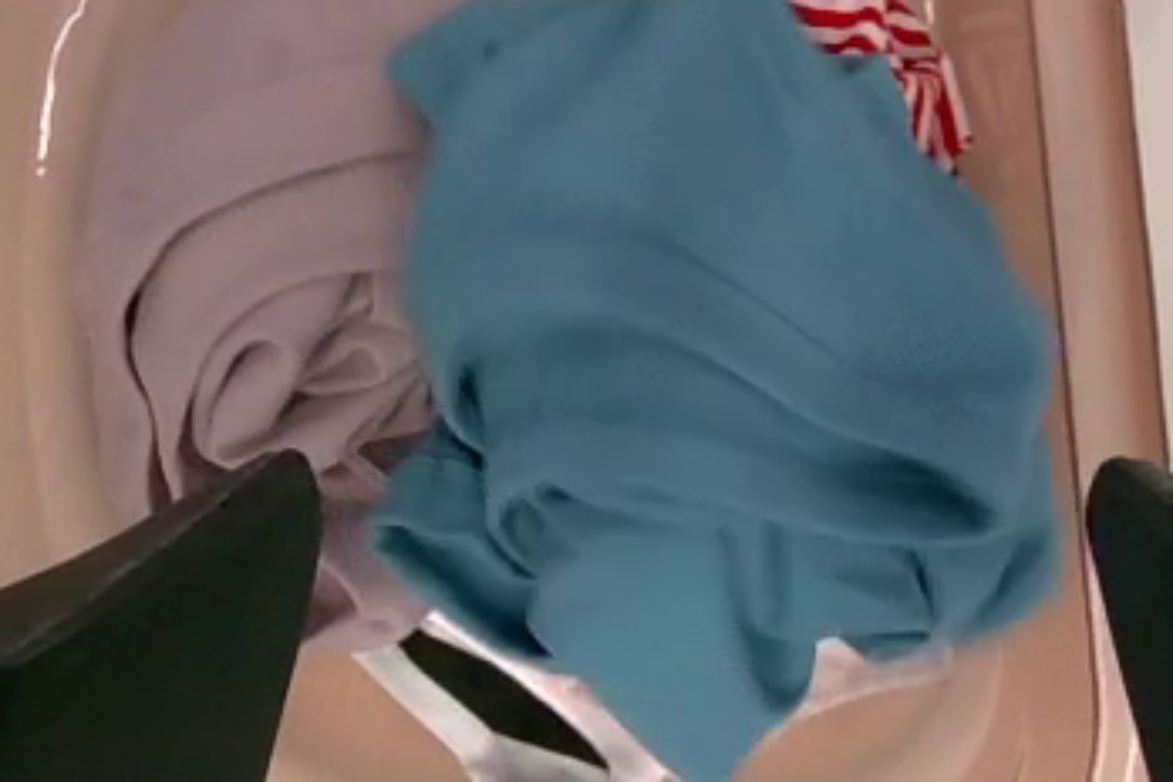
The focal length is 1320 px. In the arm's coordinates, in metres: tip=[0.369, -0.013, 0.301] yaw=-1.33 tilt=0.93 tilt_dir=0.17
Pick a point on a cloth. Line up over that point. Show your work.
Cloth: at (739, 348)
Going straight down, the gripper lands at: (666, 437)
Error right in the image ≈ 0.015 m
Error up in the image ≈ 0.019 m
Image right, in the arm's axes = (cos(yaw), sin(yaw)) = (cos(-1.33), sin(-1.33)) = (0.238, -0.971)
Image up, in the arm's axes = (-sin(yaw), cos(yaw)) = (0.971, 0.238)
Move = error right × image right + error up × image up = 0.015 × (0.238, -0.971) + 0.019 × (0.971, 0.238) = (0.022, -0.010) m
Target = tip + move = (0.369, -0.013) + (0.022, -0.010) = (0.391, -0.023) m
Length of the move = √(0.022² + (-0.010)²) = 0.024 m
Lined up before the move (within 0.02 m)? 0.024 ≥ 0.02, so no
